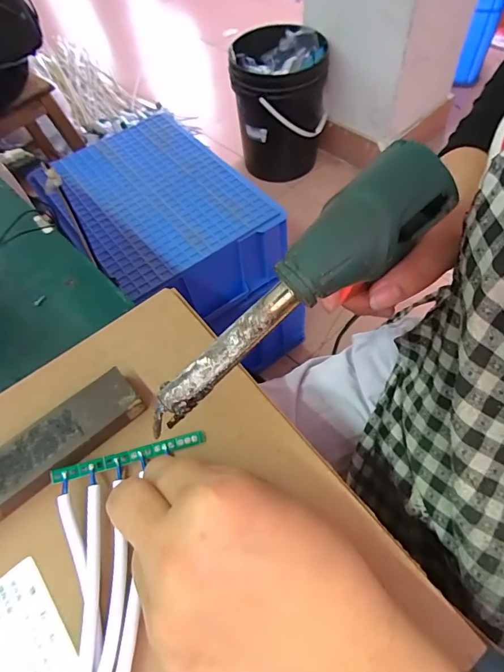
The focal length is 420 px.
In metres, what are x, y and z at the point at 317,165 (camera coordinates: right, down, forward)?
(0.265, -0.691, 1.704)

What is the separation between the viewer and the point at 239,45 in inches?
58.26

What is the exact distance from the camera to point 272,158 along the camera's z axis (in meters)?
1.623

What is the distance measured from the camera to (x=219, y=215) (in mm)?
812

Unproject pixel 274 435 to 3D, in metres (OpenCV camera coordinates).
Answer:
(0.013, 0.055, 0.234)

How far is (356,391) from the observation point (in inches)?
15.54

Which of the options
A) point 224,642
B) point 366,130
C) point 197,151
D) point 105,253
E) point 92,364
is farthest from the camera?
point 366,130

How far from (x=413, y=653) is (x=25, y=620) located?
171mm

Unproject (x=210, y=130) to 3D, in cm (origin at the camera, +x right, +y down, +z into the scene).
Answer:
(-19.4, -96.9, 198.9)

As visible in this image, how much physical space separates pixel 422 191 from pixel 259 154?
60.83 inches

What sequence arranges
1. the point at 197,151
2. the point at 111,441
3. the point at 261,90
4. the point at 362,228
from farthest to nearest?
the point at 261,90 → the point at 197,151 → the point at 111,441 → the point at 362,228

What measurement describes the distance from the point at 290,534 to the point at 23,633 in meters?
0.144

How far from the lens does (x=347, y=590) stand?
14.4 centimetres

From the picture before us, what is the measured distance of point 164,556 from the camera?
0.457ft

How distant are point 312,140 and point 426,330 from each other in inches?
59.21

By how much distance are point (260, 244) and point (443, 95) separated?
54.33 inches

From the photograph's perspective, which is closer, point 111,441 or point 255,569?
point 255,569

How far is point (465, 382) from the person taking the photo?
7.62 inches

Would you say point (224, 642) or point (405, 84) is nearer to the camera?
point (224, 642)

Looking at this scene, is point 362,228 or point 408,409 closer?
point 362,228

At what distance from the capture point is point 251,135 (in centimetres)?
153.9

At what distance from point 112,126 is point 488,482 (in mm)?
1913

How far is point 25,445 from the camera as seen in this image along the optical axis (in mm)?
225
